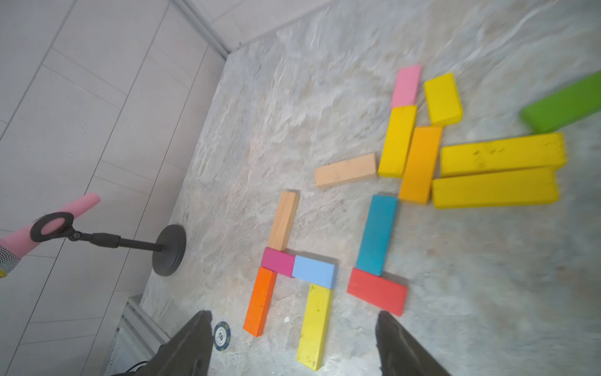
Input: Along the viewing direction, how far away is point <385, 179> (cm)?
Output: 28.4
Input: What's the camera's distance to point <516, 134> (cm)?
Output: 22.2
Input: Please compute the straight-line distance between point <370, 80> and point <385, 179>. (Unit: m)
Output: 0.165
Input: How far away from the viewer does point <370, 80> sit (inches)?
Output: 13.5
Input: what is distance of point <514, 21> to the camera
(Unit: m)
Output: 0.255
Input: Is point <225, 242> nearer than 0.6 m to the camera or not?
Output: yes
